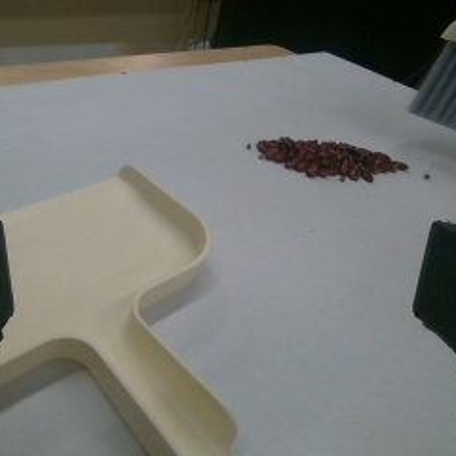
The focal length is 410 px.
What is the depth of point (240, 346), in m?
0.20
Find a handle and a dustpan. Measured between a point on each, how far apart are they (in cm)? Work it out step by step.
Handle: pixel (181, 422), depth ~ 16.2 cm
Dustpan: pixel (109, 244), depth ~ 23.5 cm
Difference across the image ~ 7.8 cm
Depth difference = 23.5 - 16.2 = 7.3 cm
Total distance = sqrt(difference across the image**2 + depth difference**2) = sqrt(7.8**2 + 7.3**2) = 10.7 cm
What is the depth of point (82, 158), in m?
0.30
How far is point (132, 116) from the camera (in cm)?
37.4
